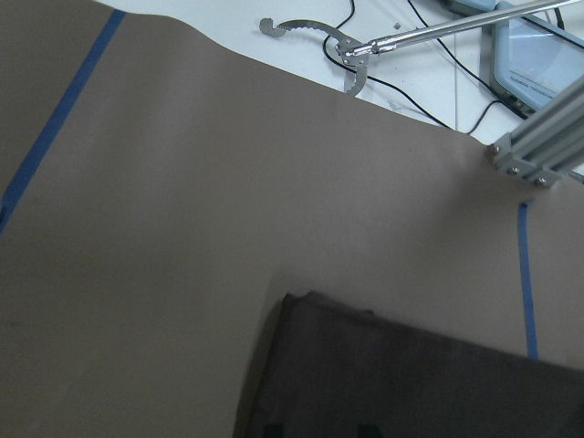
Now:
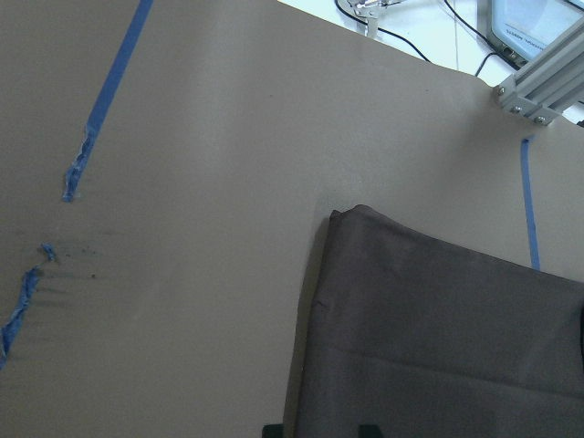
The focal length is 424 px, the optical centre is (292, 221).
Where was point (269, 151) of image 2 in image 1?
[218, 222]
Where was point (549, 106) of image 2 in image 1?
[551, 167]
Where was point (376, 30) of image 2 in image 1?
[365, 79]
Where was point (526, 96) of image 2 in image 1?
[523, 157]
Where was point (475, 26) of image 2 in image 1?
[477, 73]
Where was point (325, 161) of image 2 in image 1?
[283, 233]
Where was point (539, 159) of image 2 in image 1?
[539, 226]
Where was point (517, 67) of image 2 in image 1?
[522, 117]
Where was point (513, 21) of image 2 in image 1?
[518, 67]
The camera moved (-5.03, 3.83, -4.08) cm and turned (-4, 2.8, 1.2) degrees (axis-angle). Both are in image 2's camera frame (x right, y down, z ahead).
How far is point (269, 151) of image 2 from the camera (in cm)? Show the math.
Match in image 1: (218, 222)
Lens distortion: small
With the camera's turn undone = (218, 222) rotated by (4, -2.8, -1.2) degrees = (196, 194)
Shift in x = 196 - 269 = -73 px
Pixels from centre = 196 - 292 = -96 px
Depth = (focal length · move right - pixels from centre · move ahead) / shift = (424 · (-5.03) - (-96) · (-4.08)) / (-73) = (-2132.72 - 391.68) / (-73) = -2524.4 / (-73) = 34.6 cm
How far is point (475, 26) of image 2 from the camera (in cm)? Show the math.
Match in image 1: (477, 73)
Lens distortion: small
With the camera's turn undone = (477, 73) rotated by (4, -2.8, -1.2) degrees = (454, 39)
Shift in x = 454 - 475 = -21 px
Pixels from centre = 454 - 292 = 162 px
Depth = (focal length · move right - pixels from centre · move ahead) / shift = (424 · (-5.03) - 162 · (-4.08)) / (-21) = (-2132.72 - (-660.96)) / (-21) = -1471.76 / (-21) = 70.1 cm
